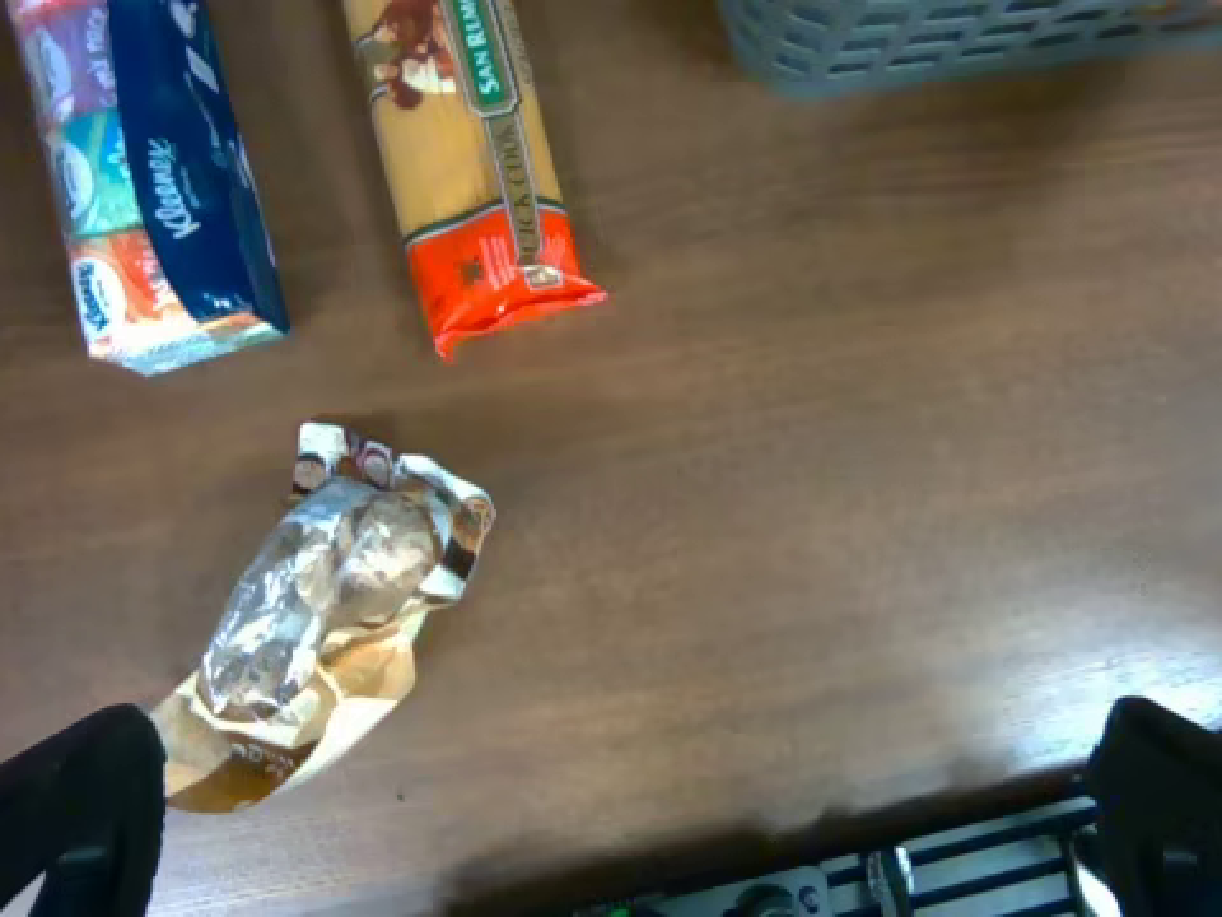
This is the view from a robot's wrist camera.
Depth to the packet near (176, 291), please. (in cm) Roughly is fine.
36 cm
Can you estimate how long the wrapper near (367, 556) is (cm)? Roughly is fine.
18 cm
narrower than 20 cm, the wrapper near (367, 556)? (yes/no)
yes
